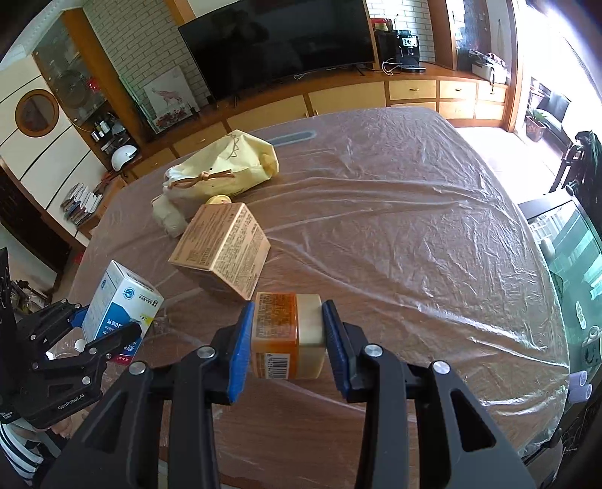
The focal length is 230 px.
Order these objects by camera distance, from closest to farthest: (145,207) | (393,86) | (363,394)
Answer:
(363,394), (145,207), (393,86)

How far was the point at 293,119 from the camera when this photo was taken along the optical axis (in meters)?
1.39

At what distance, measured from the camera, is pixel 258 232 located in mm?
183

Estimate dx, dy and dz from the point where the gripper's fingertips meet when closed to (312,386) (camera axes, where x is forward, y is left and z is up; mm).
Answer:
(6, -13, -51)

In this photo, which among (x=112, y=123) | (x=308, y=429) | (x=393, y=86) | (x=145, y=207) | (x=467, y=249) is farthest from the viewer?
(x=112, y=123)

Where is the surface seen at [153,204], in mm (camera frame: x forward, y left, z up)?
(222, 153, 55)

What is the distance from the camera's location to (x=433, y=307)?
13.9 centimetres

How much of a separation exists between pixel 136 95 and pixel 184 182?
7.225ft

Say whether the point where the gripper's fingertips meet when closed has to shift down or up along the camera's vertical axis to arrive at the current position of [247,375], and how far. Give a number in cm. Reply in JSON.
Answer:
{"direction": "down", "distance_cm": 5.2}

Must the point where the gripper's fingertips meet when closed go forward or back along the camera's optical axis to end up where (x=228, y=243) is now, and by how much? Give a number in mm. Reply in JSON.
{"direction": "forward", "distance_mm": 21}

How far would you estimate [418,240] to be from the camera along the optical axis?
0.17 m

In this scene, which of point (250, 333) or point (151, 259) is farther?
point (151, 259)

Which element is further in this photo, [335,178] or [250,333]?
[335,178]

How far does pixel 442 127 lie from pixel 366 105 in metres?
1.39

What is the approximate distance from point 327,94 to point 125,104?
1.68m

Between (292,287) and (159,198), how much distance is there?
0.17 metres

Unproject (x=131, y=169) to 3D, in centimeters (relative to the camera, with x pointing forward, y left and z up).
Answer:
(150.8, 133.0, 70.6)

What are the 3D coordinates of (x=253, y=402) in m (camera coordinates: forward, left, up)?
(0.137, 0.026, -0.105)

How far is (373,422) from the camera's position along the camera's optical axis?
0.149 feet

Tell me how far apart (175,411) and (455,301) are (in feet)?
0.57

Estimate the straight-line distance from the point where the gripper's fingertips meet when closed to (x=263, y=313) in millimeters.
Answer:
25

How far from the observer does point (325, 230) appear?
0.20 metres

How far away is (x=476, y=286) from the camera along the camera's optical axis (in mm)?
134

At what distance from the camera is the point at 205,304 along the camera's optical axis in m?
0.19

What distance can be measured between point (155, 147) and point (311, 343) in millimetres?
1929

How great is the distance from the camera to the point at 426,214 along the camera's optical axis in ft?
0.59

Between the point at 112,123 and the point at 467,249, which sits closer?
the point at 467,249
